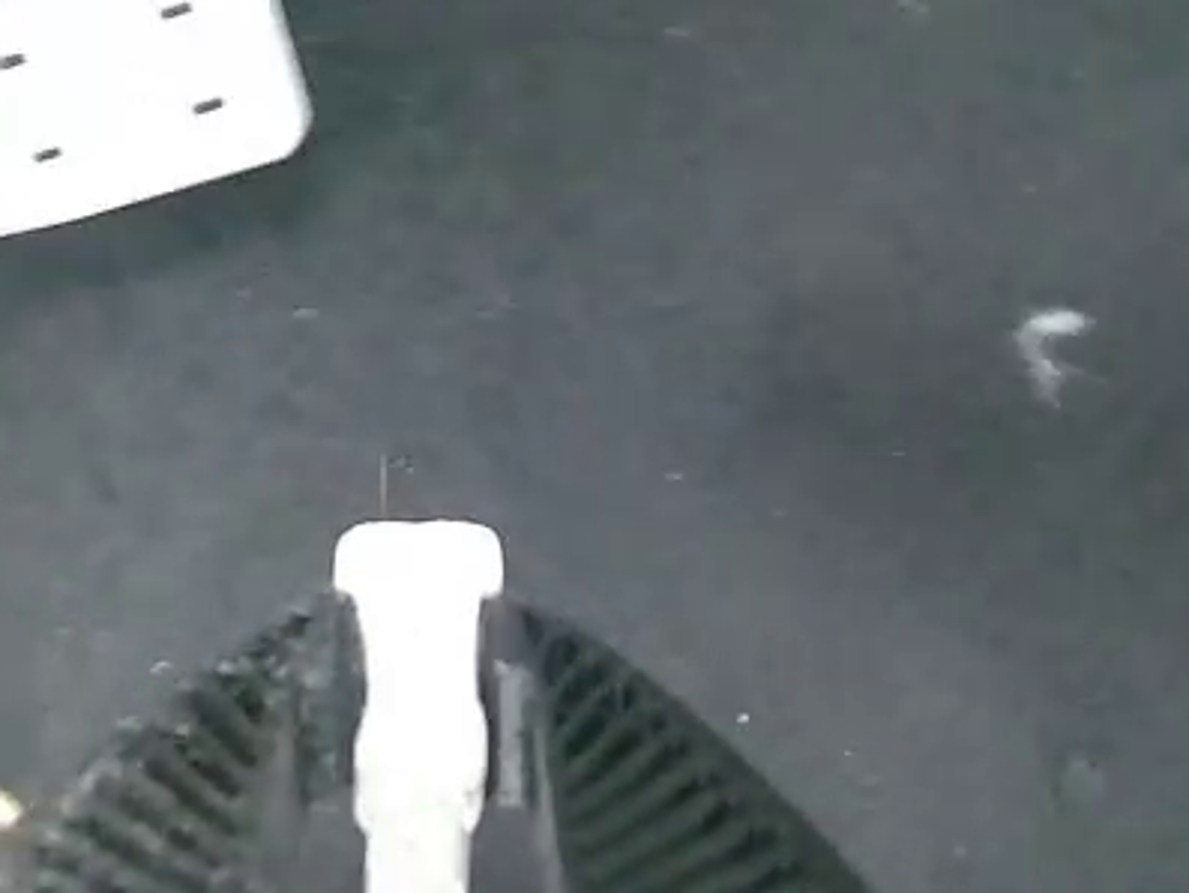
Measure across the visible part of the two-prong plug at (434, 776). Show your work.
Real size ≈ 1.2 cm
Opposite edges: (354, 776), (486, 776)
Size in pixels = 486 - 354 = 132 px
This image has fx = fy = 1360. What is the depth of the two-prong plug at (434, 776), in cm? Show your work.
Depth = focal length · real size / size in pixels = 1360 · 1.2 / 132 = 12.4 cm
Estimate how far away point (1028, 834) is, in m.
0.234
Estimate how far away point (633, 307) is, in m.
0.199
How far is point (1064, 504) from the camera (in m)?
0.213
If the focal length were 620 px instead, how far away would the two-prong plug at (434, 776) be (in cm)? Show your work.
Depth = focal length · real size / size in pixels = 620 · 1.2 / 132 = 5.6 cm
